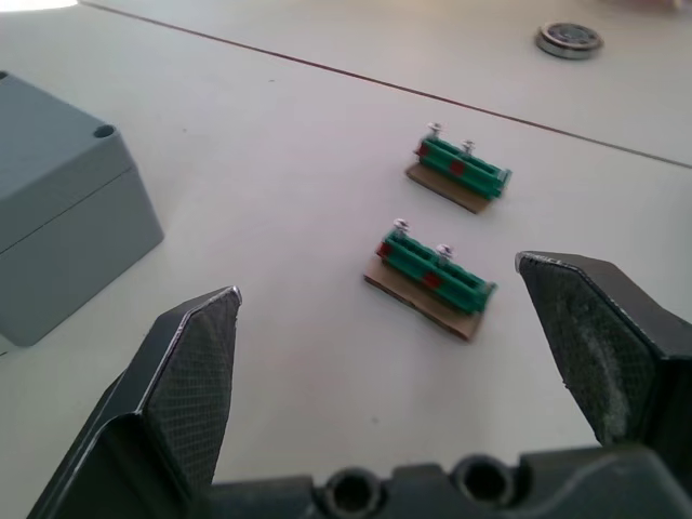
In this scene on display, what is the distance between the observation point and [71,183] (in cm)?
13.4

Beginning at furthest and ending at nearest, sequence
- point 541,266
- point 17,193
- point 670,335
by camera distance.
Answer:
point 17,193
point 541,266
point 670,335

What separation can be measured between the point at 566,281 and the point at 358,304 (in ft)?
0.331

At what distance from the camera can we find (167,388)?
2.54 inches

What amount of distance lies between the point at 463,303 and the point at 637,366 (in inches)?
3.78

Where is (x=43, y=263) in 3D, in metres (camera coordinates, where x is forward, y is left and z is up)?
(0.140, 0.103, 0.000)

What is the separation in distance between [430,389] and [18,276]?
14.4 centimetres

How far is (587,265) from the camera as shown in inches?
3.07

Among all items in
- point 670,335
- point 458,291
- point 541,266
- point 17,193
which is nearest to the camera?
point 670,335

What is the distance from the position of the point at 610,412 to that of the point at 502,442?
78 millimetres

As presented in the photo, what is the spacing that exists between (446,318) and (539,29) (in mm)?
262

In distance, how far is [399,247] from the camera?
16.7 cm

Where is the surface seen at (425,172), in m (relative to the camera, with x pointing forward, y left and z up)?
(0.216, -0.039, 0.046)

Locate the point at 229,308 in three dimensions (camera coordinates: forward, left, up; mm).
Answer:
(96, 27, -10)

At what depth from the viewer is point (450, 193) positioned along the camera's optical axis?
207mm

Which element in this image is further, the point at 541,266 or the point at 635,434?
the point at 541,266

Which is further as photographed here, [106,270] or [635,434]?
[106,270]

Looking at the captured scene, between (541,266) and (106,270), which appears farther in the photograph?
(106,270)

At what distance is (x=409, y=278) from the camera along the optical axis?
0.172 m

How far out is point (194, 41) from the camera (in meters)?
0.297

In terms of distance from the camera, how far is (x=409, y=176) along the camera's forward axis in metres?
0.218

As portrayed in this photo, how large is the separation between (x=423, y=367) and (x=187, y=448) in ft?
0.348

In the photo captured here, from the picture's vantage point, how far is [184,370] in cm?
7.0
